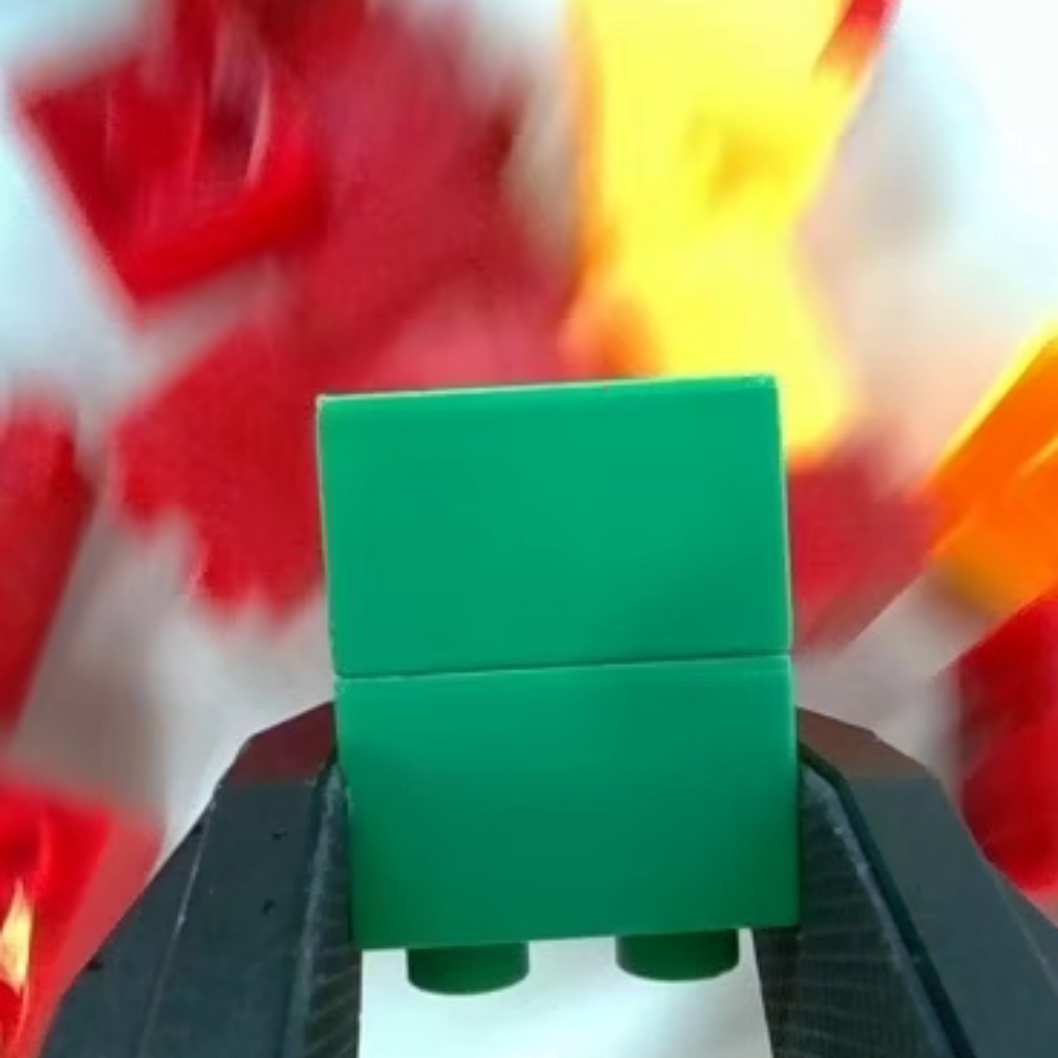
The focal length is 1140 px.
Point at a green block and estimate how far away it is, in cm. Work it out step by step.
Location: (579, 524)
Opposite edges: (326, 537), (783, 514)
Size in pixels = sqrt((783 - 326)^2 + (537 - 514)^2) = 458 px
Real size ≈ 3.3 cm
Distance from the camera = focal length * real size / size in pixels = 1140 * 3.3 / 458 = 8.2 cm
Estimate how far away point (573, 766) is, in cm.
8.2
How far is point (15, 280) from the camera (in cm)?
15.9
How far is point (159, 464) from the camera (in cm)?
13.3
